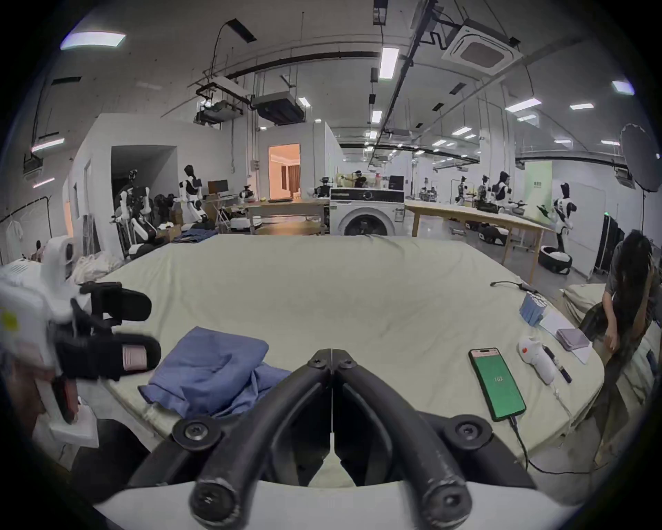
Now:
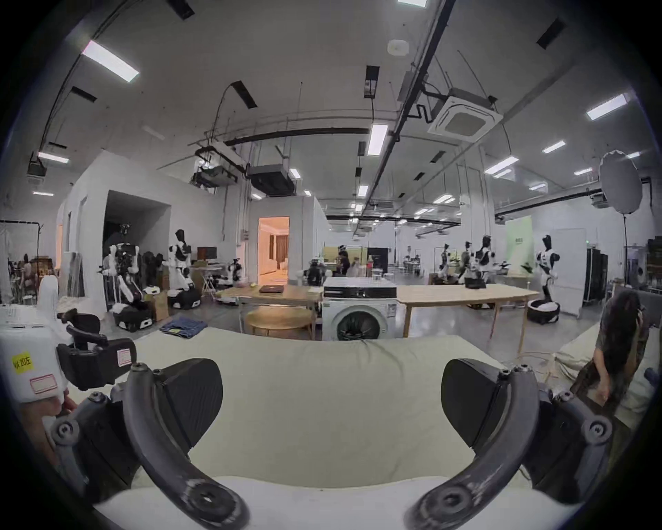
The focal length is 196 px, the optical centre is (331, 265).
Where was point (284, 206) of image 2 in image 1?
[294, 133]
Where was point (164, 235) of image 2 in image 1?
[173, 175]
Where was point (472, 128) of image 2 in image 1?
[490, 61]
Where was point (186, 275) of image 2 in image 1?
[199, 208]
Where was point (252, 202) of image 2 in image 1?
[260, 132]
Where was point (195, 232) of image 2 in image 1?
[204, 168]
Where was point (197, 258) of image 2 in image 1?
[209, 193]
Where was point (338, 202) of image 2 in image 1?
[352, 130]
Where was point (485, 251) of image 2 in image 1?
[502, 185]
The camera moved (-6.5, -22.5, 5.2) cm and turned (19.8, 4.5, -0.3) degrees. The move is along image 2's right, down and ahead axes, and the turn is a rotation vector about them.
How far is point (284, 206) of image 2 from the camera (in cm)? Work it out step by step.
Match in image 1: (294, 133)
Lens distortion: too large to triangulate
Estimated depth ≈ 632.2 cm
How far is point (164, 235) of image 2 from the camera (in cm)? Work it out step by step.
Match in image 1: (173, 175)
Lens distortion: too large to triangulate
Estimated depth ≈ 371.9 cm
